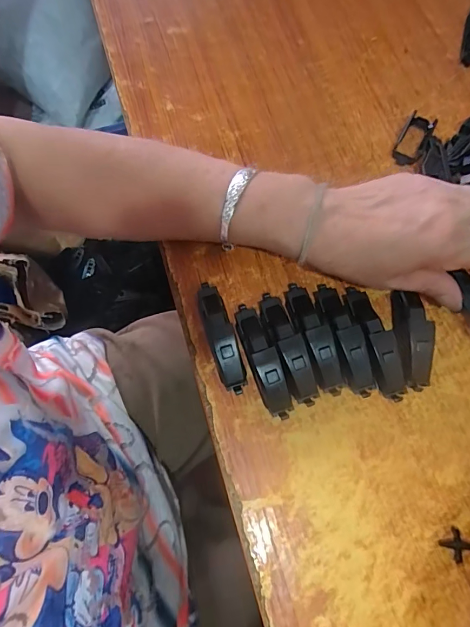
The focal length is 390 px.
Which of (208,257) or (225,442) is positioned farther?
(208,257)

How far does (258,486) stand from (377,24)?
0.434 meters

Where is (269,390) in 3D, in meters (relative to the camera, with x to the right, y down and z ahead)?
(0.022, 0.051, 0.277)

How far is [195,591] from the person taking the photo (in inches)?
15.95

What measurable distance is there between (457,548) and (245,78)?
1.316 feet

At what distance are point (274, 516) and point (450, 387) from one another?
0.502 feet

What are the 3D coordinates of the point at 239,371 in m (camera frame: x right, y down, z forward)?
(0.003, 0.039, 0.279)

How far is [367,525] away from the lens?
0.277m

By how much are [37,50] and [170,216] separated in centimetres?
81.6

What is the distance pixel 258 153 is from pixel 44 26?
2.451 feet

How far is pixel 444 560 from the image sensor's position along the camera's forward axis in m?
0.273

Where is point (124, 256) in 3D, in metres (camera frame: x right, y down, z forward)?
(-0.245, -0.128, 0.847)

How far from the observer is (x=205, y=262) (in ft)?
1.016

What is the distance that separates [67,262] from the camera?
840mm

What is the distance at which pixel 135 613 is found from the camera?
292 millimetres

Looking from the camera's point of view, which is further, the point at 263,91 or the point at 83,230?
the point at 263,91

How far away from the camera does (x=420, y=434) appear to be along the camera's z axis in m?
0.290

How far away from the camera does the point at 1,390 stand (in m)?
0.247

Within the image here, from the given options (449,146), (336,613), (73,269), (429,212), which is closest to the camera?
(429,212)

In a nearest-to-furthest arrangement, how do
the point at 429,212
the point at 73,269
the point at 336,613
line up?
the point at 429,212 → the point at 336,613 → the point at 73,269

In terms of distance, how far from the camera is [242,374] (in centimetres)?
27.9

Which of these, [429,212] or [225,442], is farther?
[225,442]

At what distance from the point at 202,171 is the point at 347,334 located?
0.150 m
